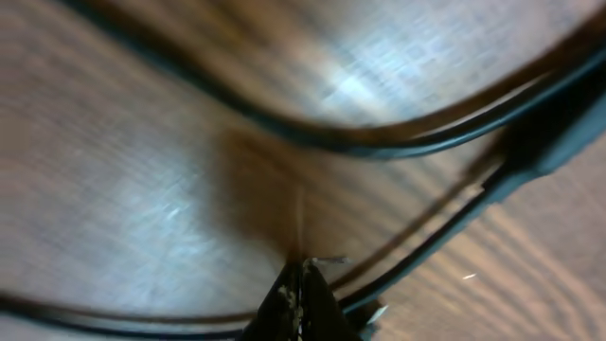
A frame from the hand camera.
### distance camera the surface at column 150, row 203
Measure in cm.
8.1 centimetres.

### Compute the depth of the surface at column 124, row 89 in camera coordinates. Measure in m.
About 0.068 metres.

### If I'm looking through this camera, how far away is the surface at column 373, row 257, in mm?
Somewhere near 94 millimetres.

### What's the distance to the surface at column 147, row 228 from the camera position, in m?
Roughly 0.085 metres.

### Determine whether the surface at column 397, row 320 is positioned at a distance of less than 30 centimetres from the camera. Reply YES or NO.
YES

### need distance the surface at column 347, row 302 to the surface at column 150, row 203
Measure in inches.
Just about 2.7 inches.

